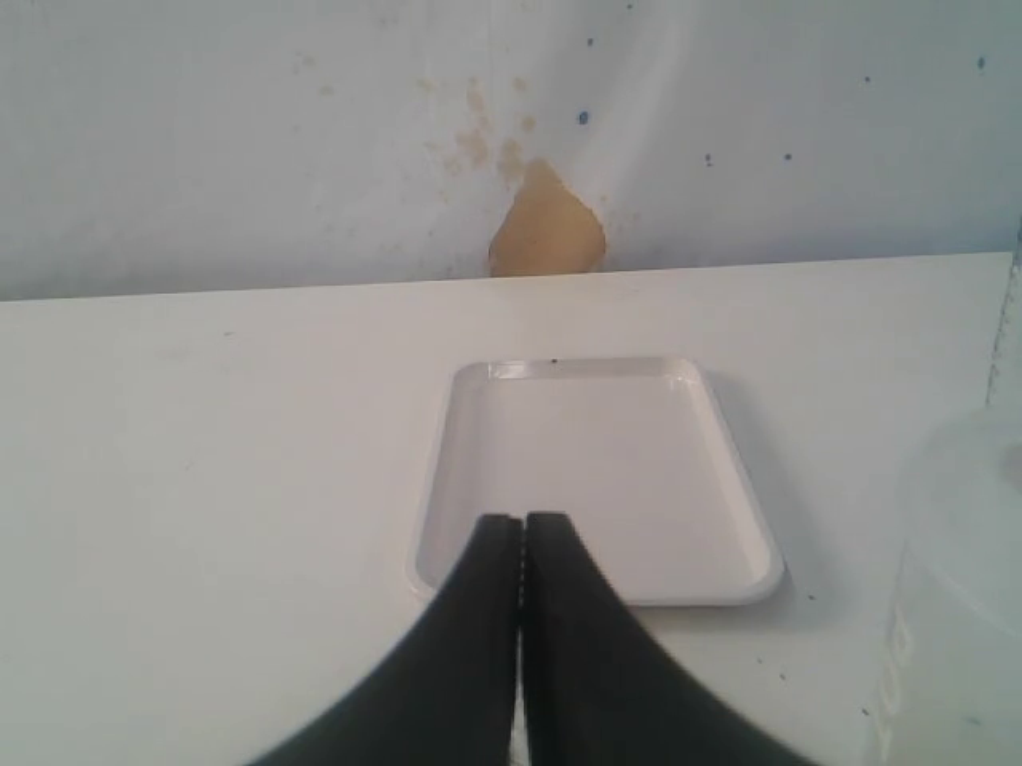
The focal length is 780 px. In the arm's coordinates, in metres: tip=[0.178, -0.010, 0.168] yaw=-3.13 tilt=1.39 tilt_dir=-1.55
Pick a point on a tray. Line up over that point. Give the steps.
Tray: pixel (703, 481)
Where the gripper would land: below the image
Error right in the image ≈ 0.099 m
Error up in the image ≈ 0.254 m
Image right, in the arm's axes = (cos(yaw), sin(yaw)) = (cos(-3.13), sin(-3.13)) = (-1.000, -0.012)
Image up, in the arm's axes = (-sin(yaw), cos(yaw)) = (0.012, -1.000)
Move = error right × image right + error up × image up = 0.099 × (-1.000, -0.012) + 0.254 × (0.012, -1.000) = (-0.096, -0.255) m
New position = tip + move = (0.178, -0.010) + (-0.096, -0.255) = (0.082, -0.265) m
Distance to move = √((-0.096)² + (-0.255)²) = 0.272 m
Lined up before moving (within 0.02 m)? 0.272 ≥ 0.02, so no
